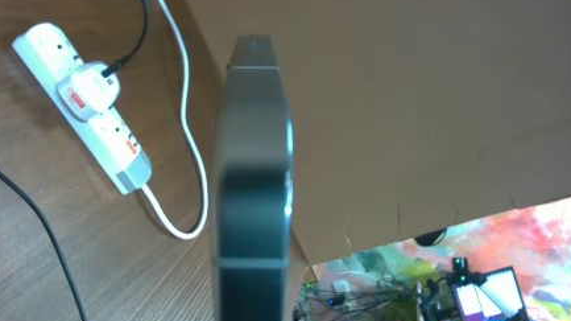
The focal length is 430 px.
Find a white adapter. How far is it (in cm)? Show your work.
Pixel: (82, 91)
Edges: (67, 121), (118, 83)
Apparent span = sqrt((118 - 67)^2 + (121 - 83)^2) = 64 px
True span: about 7.1 cm
Depth = focal length * true span / apparent span = 430 * 7.1 / 64 = 47.7 cm
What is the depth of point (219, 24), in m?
0.808
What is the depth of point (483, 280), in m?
2.165
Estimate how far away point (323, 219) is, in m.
0.937
